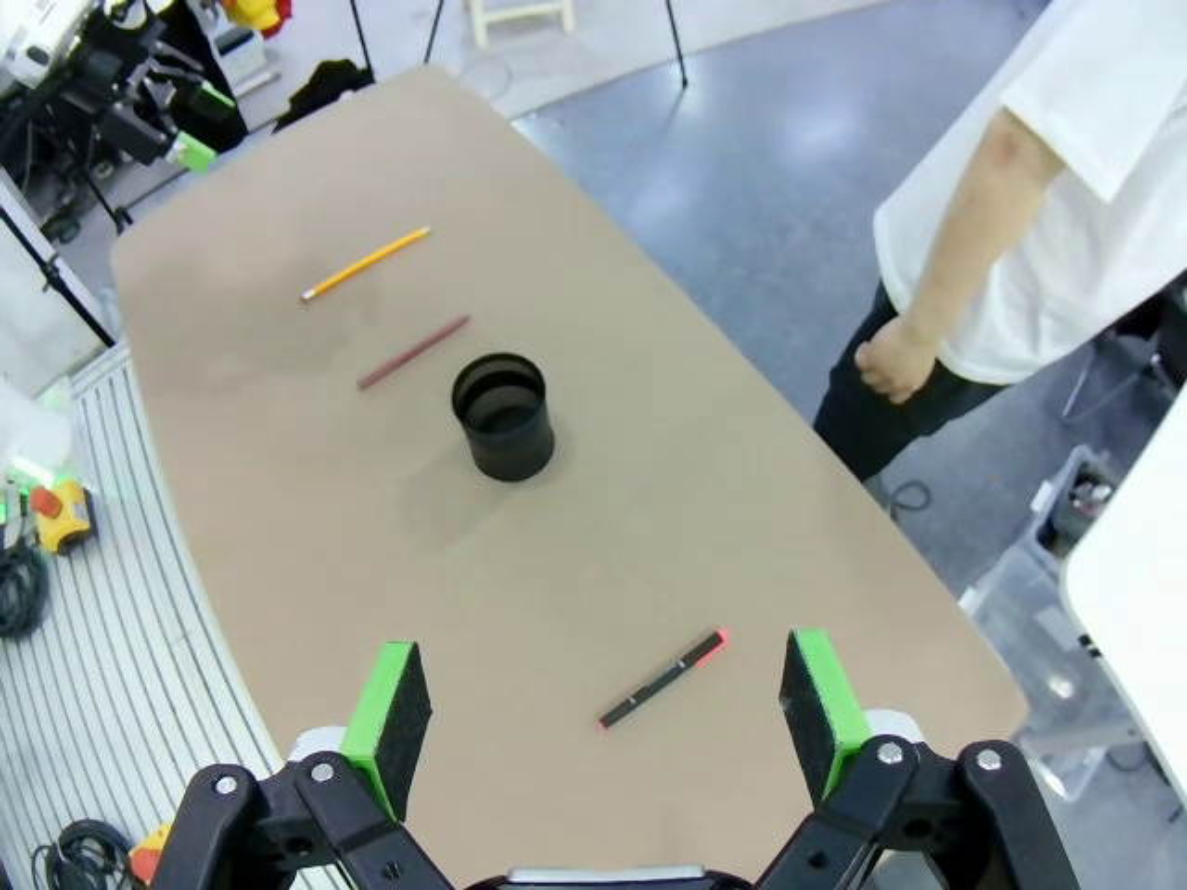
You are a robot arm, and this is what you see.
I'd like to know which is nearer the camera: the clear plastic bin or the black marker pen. the black marker pen
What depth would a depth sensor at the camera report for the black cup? 61.4 centimeters
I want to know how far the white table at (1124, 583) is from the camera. 56.8 centimeters
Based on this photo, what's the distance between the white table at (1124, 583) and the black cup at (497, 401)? 69.7 centimeters
